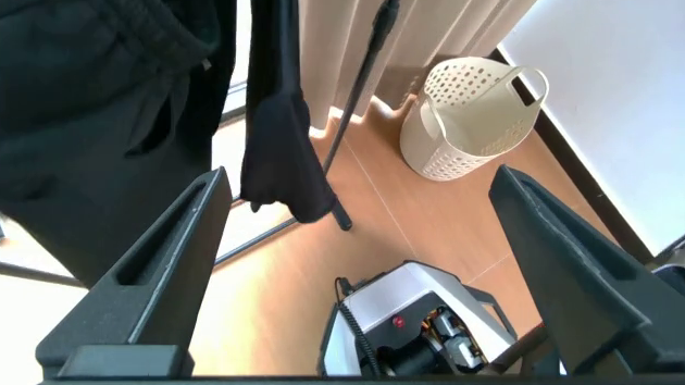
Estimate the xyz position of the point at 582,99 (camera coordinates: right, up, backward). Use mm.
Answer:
(937, 364, -1371)

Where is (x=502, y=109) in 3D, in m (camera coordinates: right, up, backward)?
(0.603, 0.314, -1.325)

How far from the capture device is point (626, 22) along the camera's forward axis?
114.9 cm

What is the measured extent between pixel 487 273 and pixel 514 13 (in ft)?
3.25

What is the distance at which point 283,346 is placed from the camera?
1.07 meters

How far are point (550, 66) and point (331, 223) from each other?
1101 mm

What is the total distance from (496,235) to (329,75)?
890 millimetres

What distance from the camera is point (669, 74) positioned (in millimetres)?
1112

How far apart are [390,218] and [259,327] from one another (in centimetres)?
59.4

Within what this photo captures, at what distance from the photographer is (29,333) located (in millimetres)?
991

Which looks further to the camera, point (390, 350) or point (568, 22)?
point (568, 22)

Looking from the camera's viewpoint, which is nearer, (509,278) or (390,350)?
(390,350)

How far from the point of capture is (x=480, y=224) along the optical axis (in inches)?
54.42

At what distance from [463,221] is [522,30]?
0.84 meters

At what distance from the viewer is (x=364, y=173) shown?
1367 mm

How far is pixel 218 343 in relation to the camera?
3.414 ft

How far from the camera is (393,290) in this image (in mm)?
980

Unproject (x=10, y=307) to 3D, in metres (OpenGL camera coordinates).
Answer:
(-0.989, -0.342, -1.010)

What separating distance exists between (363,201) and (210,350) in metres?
0.71

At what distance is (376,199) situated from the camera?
4.372 ft
